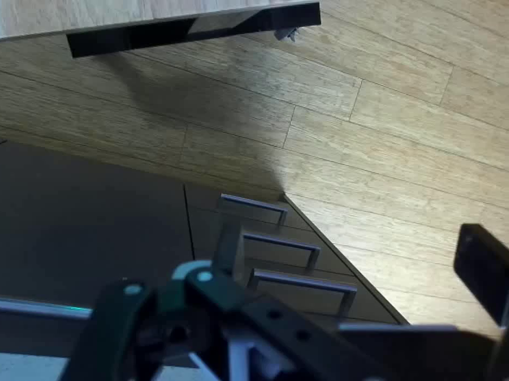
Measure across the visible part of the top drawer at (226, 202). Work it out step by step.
True span ~ 31.7 cm
Edge pixels: (186, 195), (301, 217)
Span in pixels = sqrt((301 - 186)**2 + (217 - 195)**2) = 117 px
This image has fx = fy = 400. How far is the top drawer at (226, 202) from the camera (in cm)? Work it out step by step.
Depth = focal length * true span / span in pixels = 400 * 31.7 / 117 = 108.4 cm
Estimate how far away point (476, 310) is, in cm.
172.0
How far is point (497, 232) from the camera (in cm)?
161.5
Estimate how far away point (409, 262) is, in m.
1.543
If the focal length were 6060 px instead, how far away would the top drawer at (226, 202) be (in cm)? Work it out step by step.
Depth = focal length * true span / span in pixels = 6060 * 31.7 / 117 = 1641.9 cm
